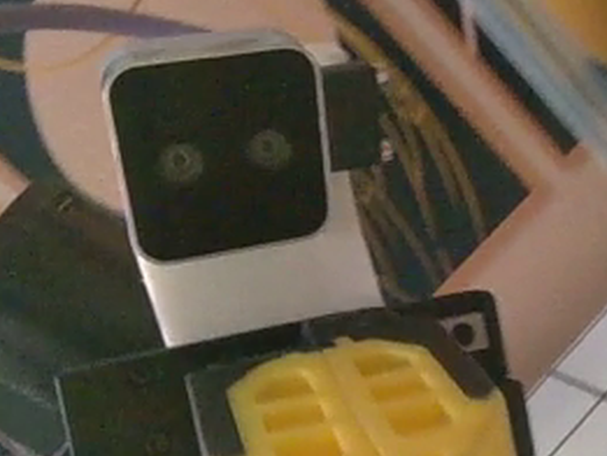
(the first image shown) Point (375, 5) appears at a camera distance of 32 in.
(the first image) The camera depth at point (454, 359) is 7 in.
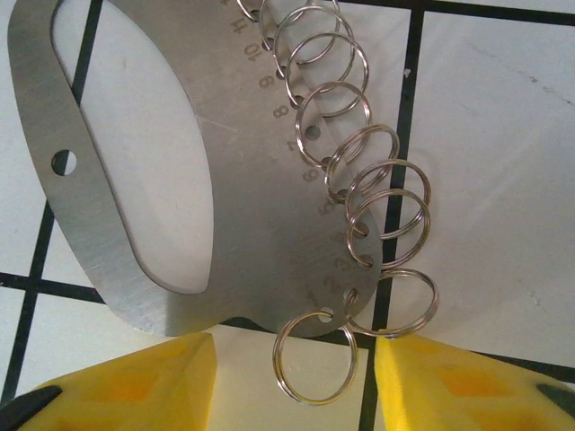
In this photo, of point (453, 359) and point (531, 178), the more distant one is point (531, 178).
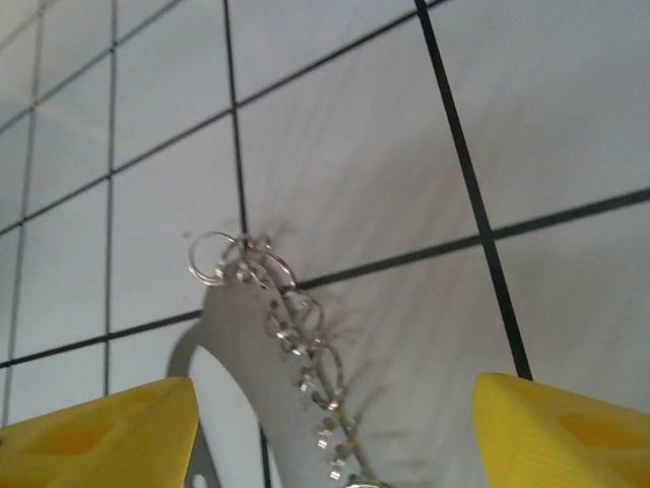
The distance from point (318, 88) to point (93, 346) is 7 in.
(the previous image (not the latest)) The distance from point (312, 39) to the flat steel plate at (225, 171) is 2 in.
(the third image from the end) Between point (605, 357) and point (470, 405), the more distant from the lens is point (605, 357).
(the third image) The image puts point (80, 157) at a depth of 11 in.
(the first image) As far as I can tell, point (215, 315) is 8 in from the camera.
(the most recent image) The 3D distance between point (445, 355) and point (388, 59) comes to 5 in.
